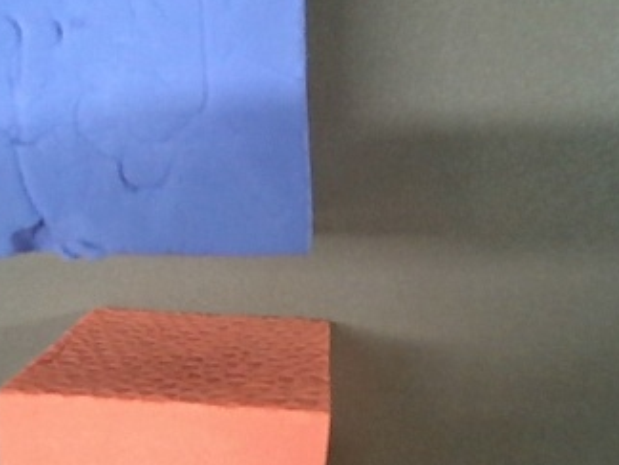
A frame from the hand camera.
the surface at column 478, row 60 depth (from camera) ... 17.3 centimeters
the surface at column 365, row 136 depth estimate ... 17.5 centimeters
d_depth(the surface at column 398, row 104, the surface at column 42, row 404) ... 5.2 centimeters
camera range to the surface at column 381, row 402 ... 18.4 centimeters
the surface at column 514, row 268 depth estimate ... 17.9 centimeters
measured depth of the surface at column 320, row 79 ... 17.4 centimeters
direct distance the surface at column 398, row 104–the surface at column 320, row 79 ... 1.9 centimeters
